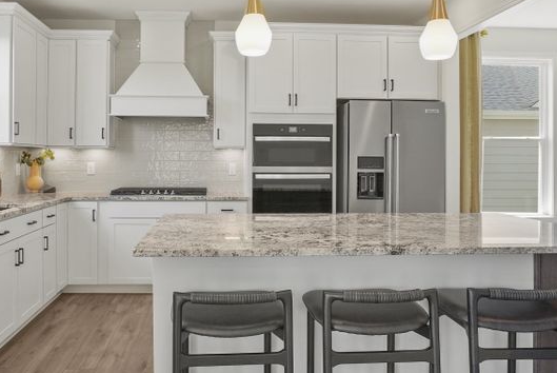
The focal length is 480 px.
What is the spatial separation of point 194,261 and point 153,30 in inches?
122

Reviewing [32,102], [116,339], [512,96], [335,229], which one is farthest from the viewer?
[512,96]

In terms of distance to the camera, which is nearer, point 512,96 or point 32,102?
point 32,102

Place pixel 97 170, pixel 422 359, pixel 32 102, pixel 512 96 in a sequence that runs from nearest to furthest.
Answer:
1. pixel 422 359
2. pixel 32 102
3. pixel 97 170
4. pixel 512 96

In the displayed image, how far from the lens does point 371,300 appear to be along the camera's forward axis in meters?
1.65

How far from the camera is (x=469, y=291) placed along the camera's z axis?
181 centimetres

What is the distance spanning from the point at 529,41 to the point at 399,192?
2532mm

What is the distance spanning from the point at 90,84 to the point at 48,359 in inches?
101

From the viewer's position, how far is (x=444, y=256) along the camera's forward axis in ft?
7.51

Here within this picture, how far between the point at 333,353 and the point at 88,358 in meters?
1.87

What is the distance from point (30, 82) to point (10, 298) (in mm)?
1884

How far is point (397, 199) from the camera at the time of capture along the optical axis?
4357 mm

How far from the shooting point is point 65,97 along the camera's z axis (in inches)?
171

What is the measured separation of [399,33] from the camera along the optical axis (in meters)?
4.55

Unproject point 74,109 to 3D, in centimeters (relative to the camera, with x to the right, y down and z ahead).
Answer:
(-194, -73, 437)

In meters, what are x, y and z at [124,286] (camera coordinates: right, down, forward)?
(-1.42, 0.91, 4.34)

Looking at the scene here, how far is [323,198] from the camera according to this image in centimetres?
446

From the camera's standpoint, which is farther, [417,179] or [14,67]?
[417,179]

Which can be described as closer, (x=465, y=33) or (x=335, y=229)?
(x=335, y=229)

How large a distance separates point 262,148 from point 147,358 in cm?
215

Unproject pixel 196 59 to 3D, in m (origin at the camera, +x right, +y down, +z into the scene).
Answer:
(-0.85, -1.30, 4.82)

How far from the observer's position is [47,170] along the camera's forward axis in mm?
4647

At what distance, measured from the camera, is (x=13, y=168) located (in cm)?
426
